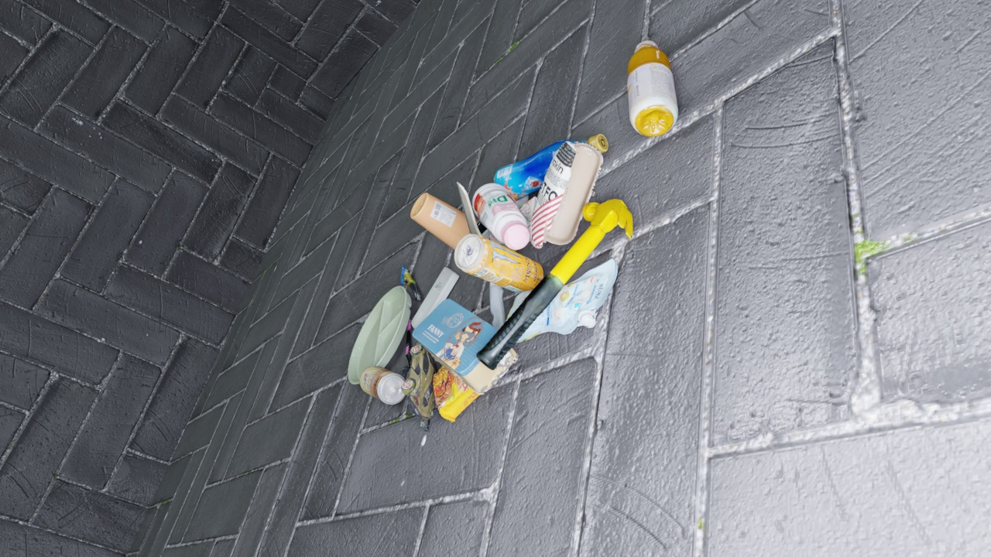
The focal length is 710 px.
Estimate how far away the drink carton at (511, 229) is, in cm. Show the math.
Endpoints: (527, 196), (516, 250)
Physical size ≈ 9.4 cm
Size in pixels = √((527 − 516)² + (250 − 196)²) = 55 px
Distance = focal length × physical size / size in pixels = 710 × 9.4 / 55 = 121.3 cm
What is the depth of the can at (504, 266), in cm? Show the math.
Endpoints: (455, 245), (539, 282)
Physical size ≈ 13.8 cm
Size in pixels = √((539 − 455)² + (282 − 245)²) = 92 px
Distance = focal length × physical size / size in pixels = 710 × 13.8 / 92 = 106.5 cm
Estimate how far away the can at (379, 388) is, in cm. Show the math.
Endpoints: (361, 374), (405, 396)
Physical size ≈ 9.3 cm
Size in pixels = √((405 − 361)² + (396 − 374)²) = 49 px
Distance = focal length × physical size / size in pixels = 710 × 9.3 / 49 = 134.8 cm
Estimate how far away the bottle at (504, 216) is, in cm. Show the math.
Endpoints: (481, 185), (520, 249)
Physical size ≈ 11.9 cm
Size in pixels = √((520 − 481)² + (249 − 185)²) = 75 px
Distance = focal length × physical size / size in pixels = 710 × 11.9 / 75 = 112.7 cm
